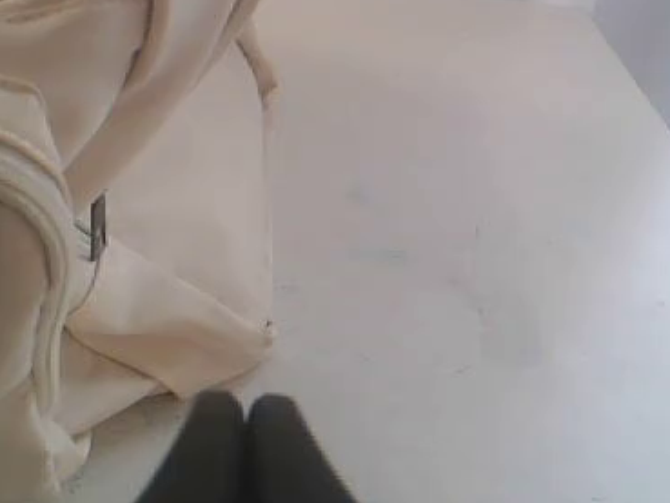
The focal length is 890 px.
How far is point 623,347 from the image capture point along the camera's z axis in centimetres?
40.5

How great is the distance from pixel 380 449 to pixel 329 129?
0.22 m

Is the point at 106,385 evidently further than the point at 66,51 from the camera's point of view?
Yes

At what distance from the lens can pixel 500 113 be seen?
0.55 metres

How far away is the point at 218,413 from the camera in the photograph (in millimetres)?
109

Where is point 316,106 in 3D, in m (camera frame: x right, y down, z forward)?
(-0.010, -0.084, 0.515)

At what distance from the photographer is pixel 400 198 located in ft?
1.50

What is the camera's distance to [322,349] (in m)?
0.37

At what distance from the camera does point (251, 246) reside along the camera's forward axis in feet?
1.29

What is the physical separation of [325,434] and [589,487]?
9.7cm

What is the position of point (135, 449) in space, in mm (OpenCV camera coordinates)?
(-70, 70, 313)

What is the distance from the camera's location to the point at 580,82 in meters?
0.59

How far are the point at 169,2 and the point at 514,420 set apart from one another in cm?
22.8

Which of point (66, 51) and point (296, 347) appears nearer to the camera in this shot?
point (66, 51)

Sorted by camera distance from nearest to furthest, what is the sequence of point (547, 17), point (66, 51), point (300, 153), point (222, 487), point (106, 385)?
point (222, 487) < point (66, 51) < point (106, 385) < point (300, 153) < point (547, 17)

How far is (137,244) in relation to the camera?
31.5cm

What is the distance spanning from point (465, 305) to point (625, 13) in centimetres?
48.4

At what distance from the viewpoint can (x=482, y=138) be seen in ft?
1.70

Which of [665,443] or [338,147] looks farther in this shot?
[338,147]

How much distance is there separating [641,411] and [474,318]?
0.07 metres

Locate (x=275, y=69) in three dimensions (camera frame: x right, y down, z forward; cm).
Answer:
(-3.6, -11.0, 54.0)

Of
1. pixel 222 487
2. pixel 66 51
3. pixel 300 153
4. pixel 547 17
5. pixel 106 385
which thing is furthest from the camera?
pixel 547 17

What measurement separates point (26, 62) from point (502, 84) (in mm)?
431
